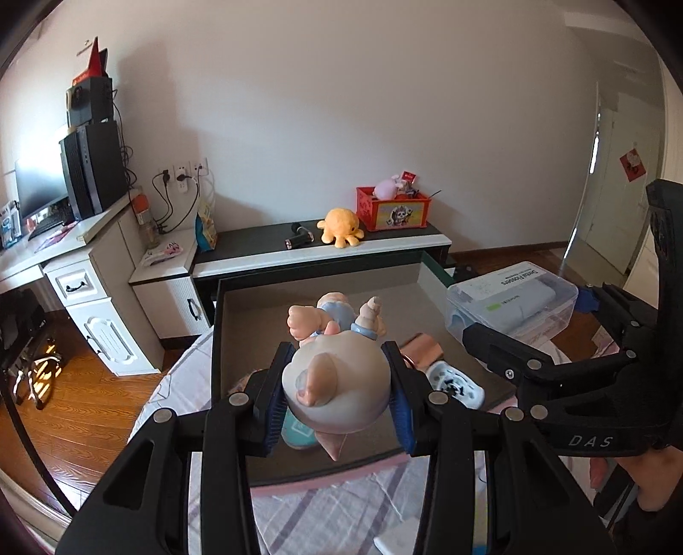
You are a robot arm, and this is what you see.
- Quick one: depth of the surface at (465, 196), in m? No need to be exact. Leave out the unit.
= 1.53
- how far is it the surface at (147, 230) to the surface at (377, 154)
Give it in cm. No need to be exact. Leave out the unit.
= 120
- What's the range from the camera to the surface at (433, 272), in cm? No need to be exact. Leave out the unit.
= 34
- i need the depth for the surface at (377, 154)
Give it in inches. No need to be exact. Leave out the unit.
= 49
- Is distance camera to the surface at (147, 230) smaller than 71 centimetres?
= nope
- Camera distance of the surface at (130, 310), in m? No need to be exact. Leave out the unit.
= 0.84
